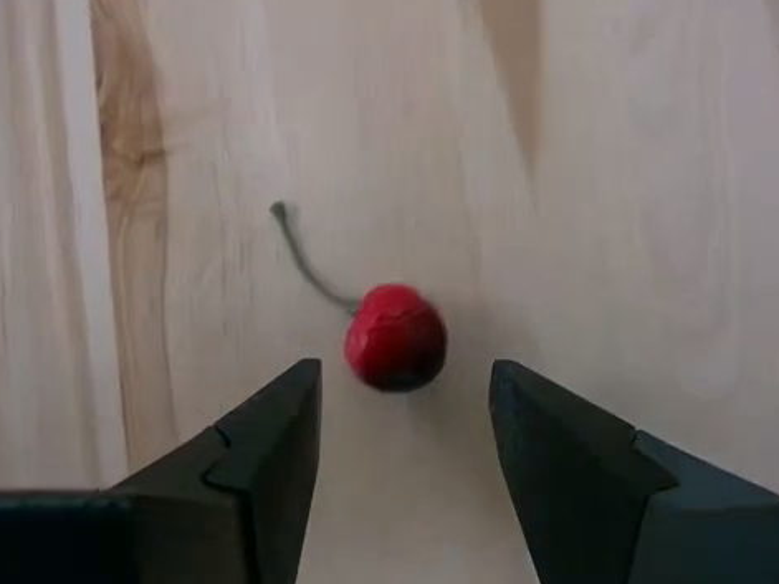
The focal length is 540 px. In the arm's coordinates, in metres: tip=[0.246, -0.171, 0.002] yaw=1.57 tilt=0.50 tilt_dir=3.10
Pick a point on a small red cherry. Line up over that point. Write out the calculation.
Small red cherry: at (396, 338)
Spot straight below the gripper: (416, 388)
Offset right in the image ≈ -0.004 m
Offset up in the image ≈ 0.011 m
Image right, in the arm's axes = (cos(yaw), sin(yaw)) = (cos(1.57), sin(1.57)) = (0.001, 1.000)
Image up, in the arm's axes = (-sin(yaw), cos(yaw)) = (-1.000, 0.001)
Move = offset right × image right + offset up × image up = -0.004 × (0.001, 1.000) + 0.011 × (-1.000, 0.001) = (-0.011, -0.004) m
Target = tip + move = (0.246, -0.171) + (-0.011, -0.004) = (0.235, -0.175) m
Distance to move = √((-0.011)² + (-0.004)²) = 0.012 m
Lined up to begin with (within 0.02 m)? 0.012 < 0.02, so yes
